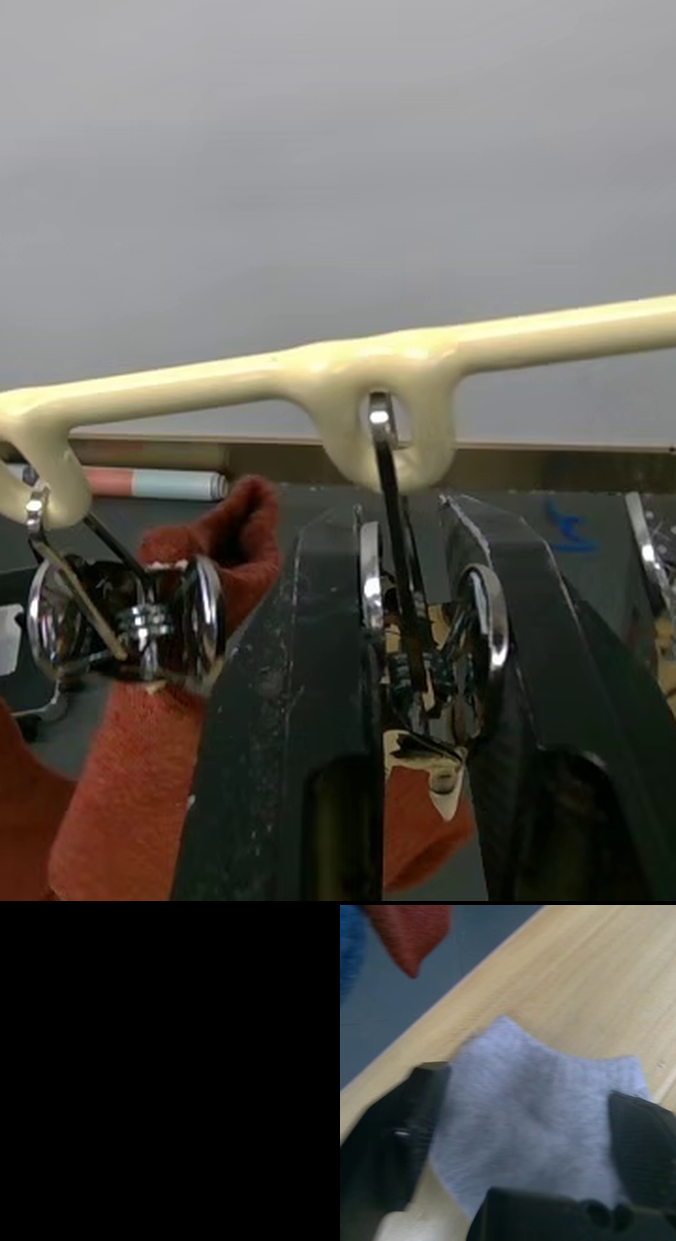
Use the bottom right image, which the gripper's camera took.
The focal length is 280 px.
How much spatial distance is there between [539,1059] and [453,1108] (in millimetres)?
41

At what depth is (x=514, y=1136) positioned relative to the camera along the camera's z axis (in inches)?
3.97

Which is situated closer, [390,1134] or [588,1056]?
[390,1134]

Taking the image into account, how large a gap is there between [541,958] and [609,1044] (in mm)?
62

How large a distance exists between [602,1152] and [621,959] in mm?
110

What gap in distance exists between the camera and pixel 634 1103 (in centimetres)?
9.0

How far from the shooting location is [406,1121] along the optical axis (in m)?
0.065

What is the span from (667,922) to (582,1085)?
0.122 meters

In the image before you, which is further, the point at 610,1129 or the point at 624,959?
the point at 624,959

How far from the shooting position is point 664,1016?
0.139 metres

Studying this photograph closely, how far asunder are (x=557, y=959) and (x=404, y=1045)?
94mm

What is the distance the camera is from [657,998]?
0.469 ft

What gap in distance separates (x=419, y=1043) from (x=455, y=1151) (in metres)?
0.059

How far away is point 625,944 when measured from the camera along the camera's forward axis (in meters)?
0.154

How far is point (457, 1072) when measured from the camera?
0.115 m

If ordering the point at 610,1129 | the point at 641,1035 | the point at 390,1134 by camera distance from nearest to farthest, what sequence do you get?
1. the point at 390,1134
2. the point at 610,1129
3. the point at 641,1035

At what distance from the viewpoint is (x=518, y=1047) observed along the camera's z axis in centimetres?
12.0

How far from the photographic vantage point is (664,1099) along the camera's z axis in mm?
124

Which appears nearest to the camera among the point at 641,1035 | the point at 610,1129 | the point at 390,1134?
the point at 390,1134

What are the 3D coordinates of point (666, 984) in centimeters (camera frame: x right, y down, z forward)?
(8.6, -4.8, 14.6)

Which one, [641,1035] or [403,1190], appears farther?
[641,1035]

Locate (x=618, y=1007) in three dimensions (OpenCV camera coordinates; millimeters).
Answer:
(57, -34, 140)

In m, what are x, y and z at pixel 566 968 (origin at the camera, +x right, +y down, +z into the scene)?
(0.032, -0.057, 0.149)
